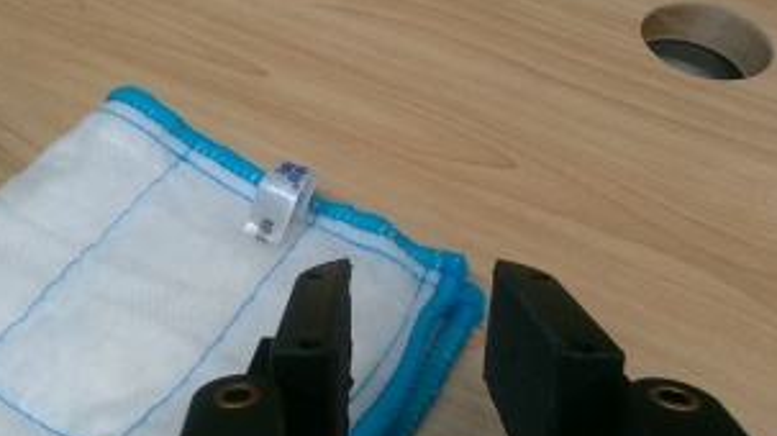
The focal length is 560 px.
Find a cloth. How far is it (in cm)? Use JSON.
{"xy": [24, 352], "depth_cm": 14.1}
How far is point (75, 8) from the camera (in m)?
0.23
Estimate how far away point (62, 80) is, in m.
0.21
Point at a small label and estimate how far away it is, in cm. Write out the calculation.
Location: (285, 188)
Endpoints: (267, 242), (293, 164)
Apparent size = sqrt((293 - 267)^2 + (242 - 164)^2) = 82 px
Real size ≈ 2.3 cm
Distance = focal length * real size / apparent size = 560 * 2.3 / 82 = 15.7 cm
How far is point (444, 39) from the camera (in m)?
0.22
